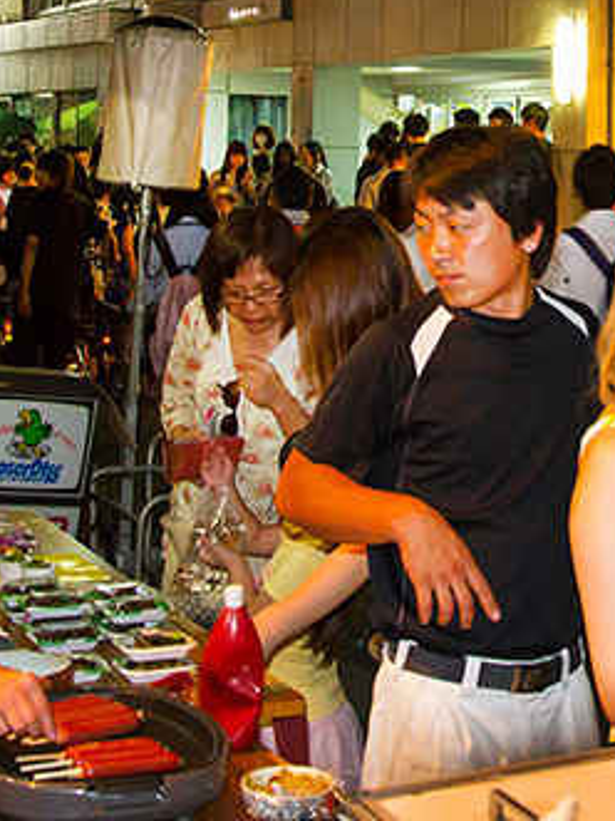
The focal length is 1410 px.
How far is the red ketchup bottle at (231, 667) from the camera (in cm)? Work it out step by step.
Endpoints: (233, 583), (233, 750)
Physical size: about 34.1 cm
Apparent size = 750 - 583 = 167 px
Depth = focal length * physical size / apparent size = 1410 * 34.1 / 167 = 287.9 cm
